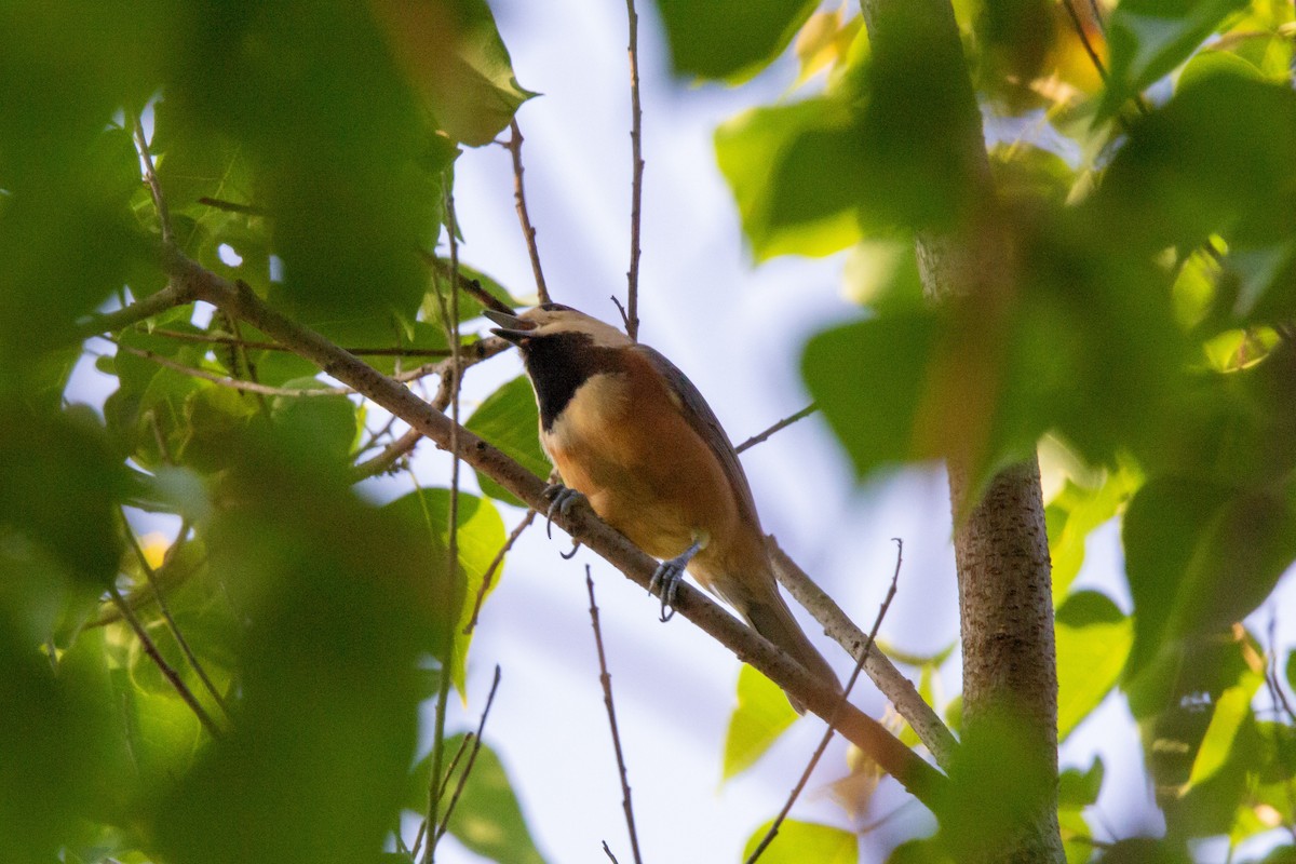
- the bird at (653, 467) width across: 2 inches
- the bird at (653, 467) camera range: 19 inches
